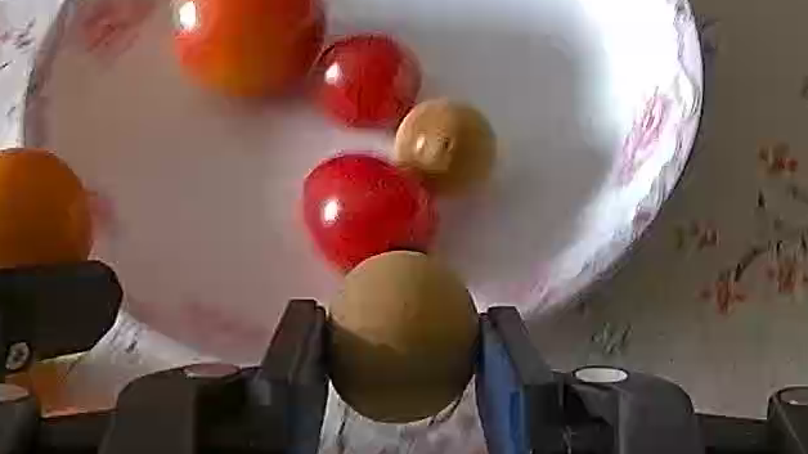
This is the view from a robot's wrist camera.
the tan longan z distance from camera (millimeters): 234
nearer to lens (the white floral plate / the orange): orange
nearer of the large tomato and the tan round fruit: tan round fruit
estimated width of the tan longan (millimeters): 25
